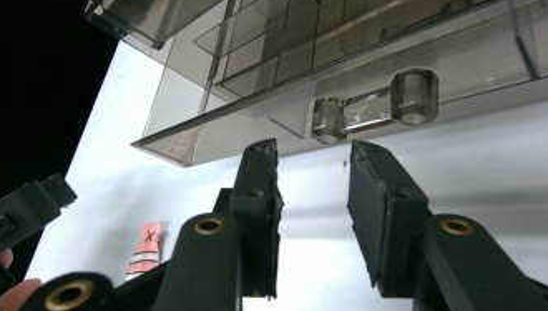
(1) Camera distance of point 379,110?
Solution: That's 8.0 centimetres.
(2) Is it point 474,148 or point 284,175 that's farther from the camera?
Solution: Point 284,175 is the farther one.
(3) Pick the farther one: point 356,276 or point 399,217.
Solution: That would be point 356,276.
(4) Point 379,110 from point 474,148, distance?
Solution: It comes to 6.3 centimetres.
